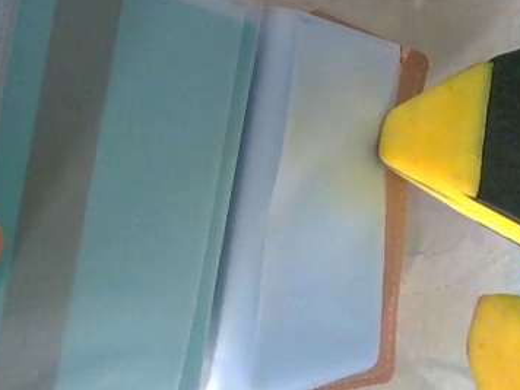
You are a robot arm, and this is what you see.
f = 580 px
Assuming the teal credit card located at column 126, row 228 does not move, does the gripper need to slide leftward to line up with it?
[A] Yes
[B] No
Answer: [A]
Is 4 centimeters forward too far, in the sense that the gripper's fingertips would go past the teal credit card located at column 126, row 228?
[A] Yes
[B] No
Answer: [A]
